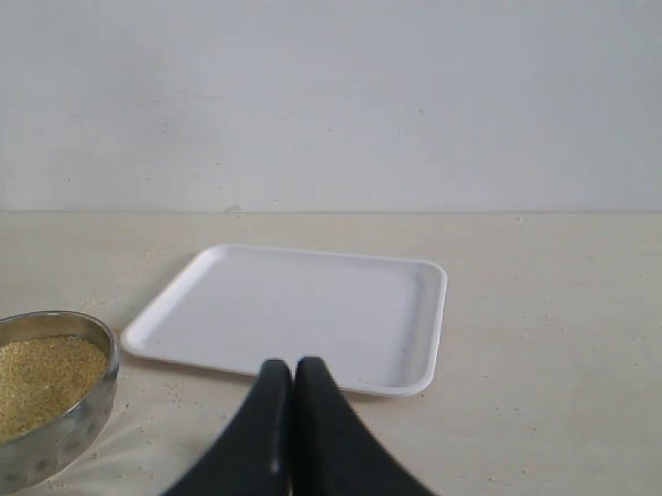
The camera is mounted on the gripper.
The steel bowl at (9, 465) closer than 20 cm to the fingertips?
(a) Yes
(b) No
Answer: (b)
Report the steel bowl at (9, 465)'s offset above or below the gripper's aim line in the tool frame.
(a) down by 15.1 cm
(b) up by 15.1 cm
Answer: (a)
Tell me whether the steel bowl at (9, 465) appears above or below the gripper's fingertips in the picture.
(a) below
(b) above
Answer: (a)
